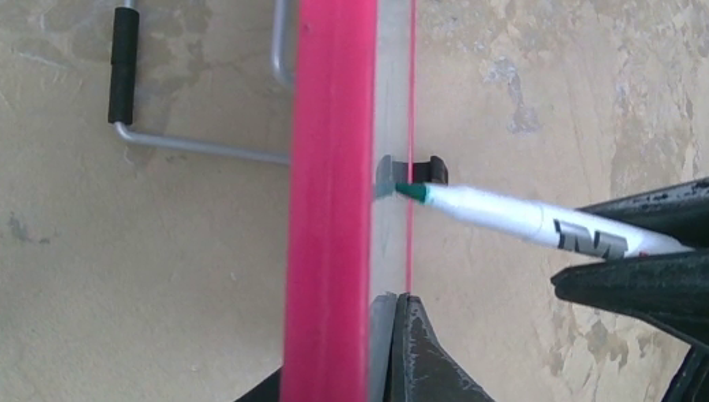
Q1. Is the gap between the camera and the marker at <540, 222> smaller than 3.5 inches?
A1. no

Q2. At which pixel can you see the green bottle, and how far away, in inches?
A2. can't see any green bottle

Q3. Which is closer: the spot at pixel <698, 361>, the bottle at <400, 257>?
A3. not in the image

